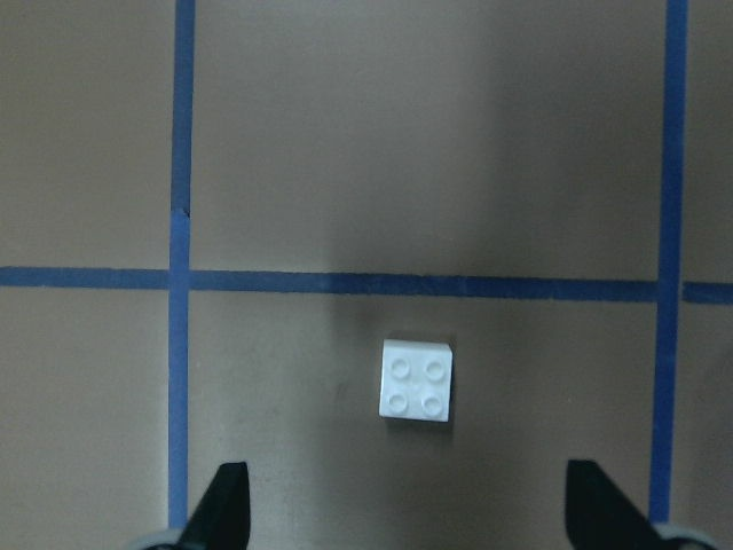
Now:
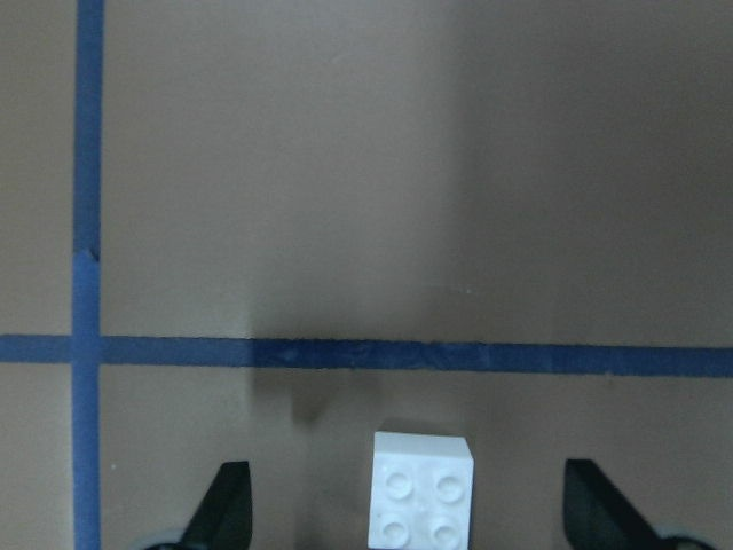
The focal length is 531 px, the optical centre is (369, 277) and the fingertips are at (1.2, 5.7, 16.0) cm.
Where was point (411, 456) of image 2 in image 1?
[409, 349]
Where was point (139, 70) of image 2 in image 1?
[219, 81]
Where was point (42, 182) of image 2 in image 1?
[149, 160]
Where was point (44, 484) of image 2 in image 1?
[147, 377]
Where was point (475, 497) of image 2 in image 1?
[456, 387]
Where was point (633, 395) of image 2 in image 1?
[569, 314]
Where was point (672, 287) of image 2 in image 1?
[598, 237]
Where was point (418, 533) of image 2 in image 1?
[414, 403]
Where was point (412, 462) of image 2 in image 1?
[410, 353]
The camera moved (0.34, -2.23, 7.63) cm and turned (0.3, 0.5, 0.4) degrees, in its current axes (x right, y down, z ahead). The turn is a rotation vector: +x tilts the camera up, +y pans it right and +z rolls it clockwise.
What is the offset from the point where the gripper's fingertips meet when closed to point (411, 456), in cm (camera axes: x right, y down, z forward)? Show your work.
Match in image 1: (409, 349)
Lens distortion: small
With the camera's turn undone = (409, 349) rotated by (-0.3, -0.5, -0.4) degrees = (405, 352)
Parallax in y = 352 - 456 = -104 px
Pixels from centre = 352 - 277 = 75 px
Depth = (focal length * move down - pixels from centre * move ahead) / parallax = (531 * (-2.23) - 75 * 7.63) / (-104) = (-1184.13 - 572.25) / (-104) = -1756.38 / (-104) = 16.9 cm
Right of the camera = (x - centre x) * depth / focal length = (411 - 369) * 16.9 / 531 = 1.3 cm
Down from the camera = (y - centre y) * depth / focal length = (456 - 277) * 16.9 / 531 = 5.7 cm
Offset = (right, down, depth) - fingertips = (1.3, 5.7, 16.9) - (1.2, 5.7, 16.0) = (0.1, 0.0, 0.9) cm
Between the fingers? maybe
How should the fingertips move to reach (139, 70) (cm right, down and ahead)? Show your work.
Match in image 1: (219, 81)
Lens distortion: small
With the camera's turn undone = (219, 81) rotated by (-0.3, -0.5, -0.4) degrees = (213, 85)
Parallax in x = 213 - 139 = 74 px
Pixels from centre = 213 - 369 = -156 px
Depth = (focal length * move right - pixels from centre * move ahead) / parallax = (531 * 0.34 - (-156) * 7.63) / 74 = (180.54 - (-1190.28)) / 74 = 1370.82 / 74 = 18.5 cm
Right of the camera = (x - centre x) * depth / focal length = (139 - 369) * 18.5 / 531 = -8.0 cm
Down from the camera = (y - centre y) * depth / focal length = (70 - 277) * 18.5 / 531 = -7.2 cm
Offset = (right, down, depth) - fingertips = (-8.0, -7.2, 18.5) - (1.2, 5.7, 16.0) = (-9.2, -12.9, 2.5) cm
Between the fingers? no
